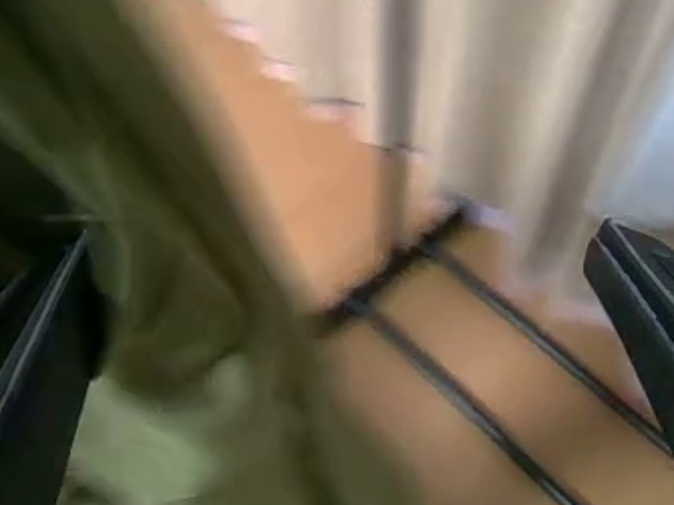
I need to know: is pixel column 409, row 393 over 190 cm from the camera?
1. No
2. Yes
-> 1
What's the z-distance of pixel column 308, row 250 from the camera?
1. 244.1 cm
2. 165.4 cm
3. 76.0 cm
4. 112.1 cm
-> 4
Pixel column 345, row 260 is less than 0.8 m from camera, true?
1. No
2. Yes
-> 1
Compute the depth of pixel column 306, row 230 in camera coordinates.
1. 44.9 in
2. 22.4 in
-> 1
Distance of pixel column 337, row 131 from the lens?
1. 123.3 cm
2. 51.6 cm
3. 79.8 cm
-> 1
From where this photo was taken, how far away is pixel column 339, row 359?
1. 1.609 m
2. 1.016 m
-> 2
